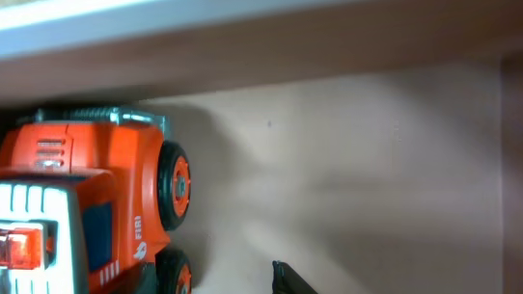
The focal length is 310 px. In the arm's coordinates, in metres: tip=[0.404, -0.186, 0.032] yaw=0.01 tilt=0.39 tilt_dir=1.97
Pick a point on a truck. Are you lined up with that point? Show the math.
Truck: at (54, 262)
Spot straight below the gripper: (229, 237)
Offset right in the image ~ -0.036 m
Offset up in the image ~ 0.011 m, after correcting for the viewing angle (in raw pixels, the point is below the landing spot)
Image right, in the arm's axes = (cos(yaw), sin(yaw)) = (cos(0.01), sin(0.01)) = (1.000, 0.010)
Image up, in the arm's axes = (-sin(yaw), cos(yaw)) = (-0.010, 1.000)
Move = offset right * image right + offset up * image up = -0.036 * (1.000, 0.010) + 0.011 * (-0.010, 1.000) = (-0.036, 0.011) m
New position = tip + move = (0.404, -0.186) + (-0.036, 0.011) = (0.368, -0.175) m
Length of the move = sqrt((-0.036)**2 + 0.011**2) = 0.038 m
Lined up (within 0.02 m)? 0.038 >= 0.02, so no
